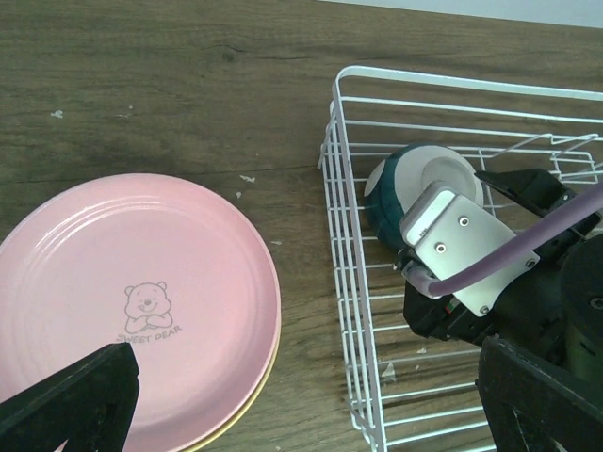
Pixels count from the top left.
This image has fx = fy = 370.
the rack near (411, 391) separation from fingertips: 306 mm.
TCP approach distance the pink plate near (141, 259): 177 mm.
gripper lateral delta to the pink plate: Left 128 mm.
